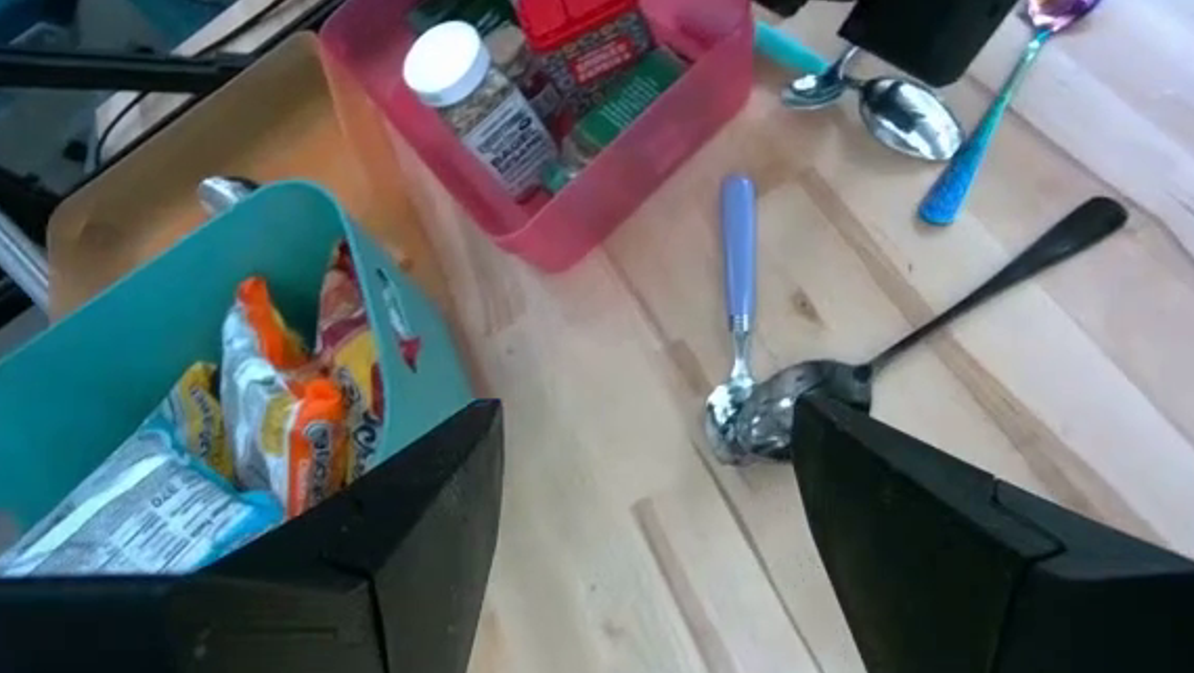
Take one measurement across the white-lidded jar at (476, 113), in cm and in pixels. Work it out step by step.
True size ≈ 3.9 cm
Opposite edges: (456, 131), (512, 84)
Size in the image = sqrt((512 - 456)^2 + (131 - 84)^2) = 73 px
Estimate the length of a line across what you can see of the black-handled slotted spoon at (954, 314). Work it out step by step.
True size ≈ 20.8 cm
Opposite edges: (737, 443), (1125, 214)
Size in the image = sqrt((1125 - 737)^2 + (443 - 214)^2) = 451 px
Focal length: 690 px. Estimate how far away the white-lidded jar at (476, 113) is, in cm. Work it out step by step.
Distance from the camera = focal length * true size / size in the image = 690 * 3.9 / 73 = 36.9 cm
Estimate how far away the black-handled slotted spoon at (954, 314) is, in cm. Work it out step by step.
Distance from the camera = focal length * true size / size in the image = 690 * 20.8 / 451 = 31.8 cm
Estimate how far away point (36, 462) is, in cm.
39.4
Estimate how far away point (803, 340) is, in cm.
34.5
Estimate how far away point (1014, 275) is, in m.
0.319
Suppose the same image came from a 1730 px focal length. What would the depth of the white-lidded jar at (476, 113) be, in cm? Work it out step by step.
Distance from the camera = focal length * true size / size in the image = 1730 * 3.9 / 73 = 92.4 cm
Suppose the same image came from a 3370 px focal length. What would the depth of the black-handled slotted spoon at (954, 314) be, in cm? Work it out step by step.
Distance from the camera = focal length * true size / size in the image = 3370 * 20.8 / 451 = 155.4 cm
